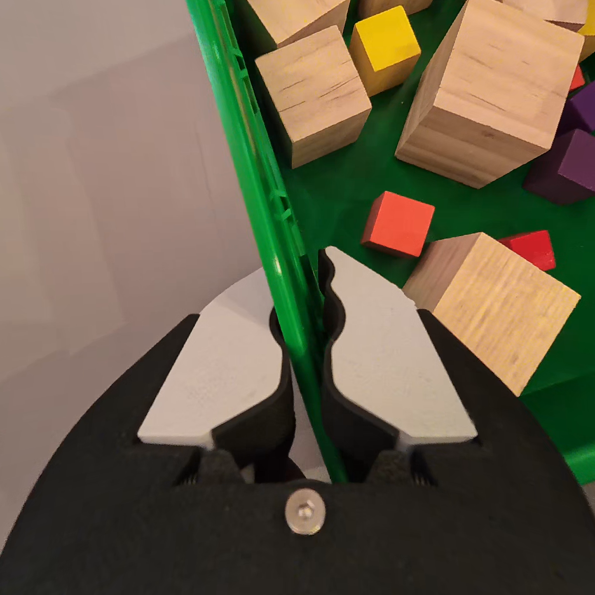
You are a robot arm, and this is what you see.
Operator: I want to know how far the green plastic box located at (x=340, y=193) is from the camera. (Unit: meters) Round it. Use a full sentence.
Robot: The range from the camera to the green plastic box located at (x=340, y=193) is 0.18 metres.
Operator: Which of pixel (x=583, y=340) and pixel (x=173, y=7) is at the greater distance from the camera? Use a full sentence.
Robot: Between pixel (x=583, y=340) and pixel (x=173, y=7), the more distant from the lens is pixel (x=173, y=7).
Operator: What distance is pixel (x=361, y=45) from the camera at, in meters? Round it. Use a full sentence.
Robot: Pixel (x=361, y=45) is at a depth of 0.15 metres.
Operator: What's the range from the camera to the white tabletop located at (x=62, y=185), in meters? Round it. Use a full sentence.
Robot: The distance from the camera to the white tabletop located at (x=62, y=185) comes out to 0.24 metres.
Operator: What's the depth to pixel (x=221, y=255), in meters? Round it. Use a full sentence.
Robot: In this image, the depth of pixel (x=221, y=255) is roughly 0.23 metres.
